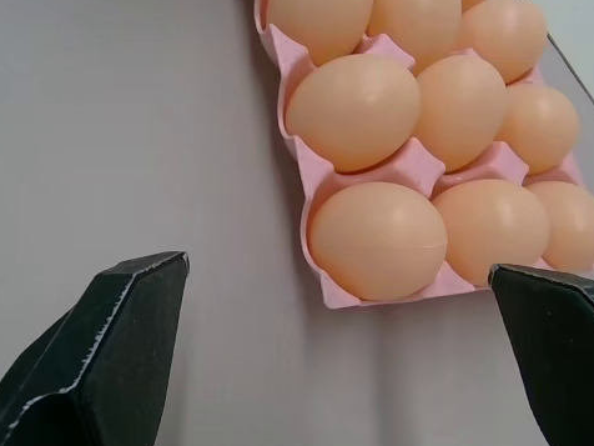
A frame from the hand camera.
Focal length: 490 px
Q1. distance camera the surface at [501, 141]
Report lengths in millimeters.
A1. Maybe 200 millimeters.

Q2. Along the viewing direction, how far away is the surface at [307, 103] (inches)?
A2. It's about 7 inches away.

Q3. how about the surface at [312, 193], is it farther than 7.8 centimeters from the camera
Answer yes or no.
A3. yes

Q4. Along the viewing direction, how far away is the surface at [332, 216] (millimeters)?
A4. 158 millimeters.

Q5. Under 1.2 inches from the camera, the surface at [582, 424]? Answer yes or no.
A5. no

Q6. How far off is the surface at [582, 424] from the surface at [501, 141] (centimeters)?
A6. Approximately 15 centimeters.

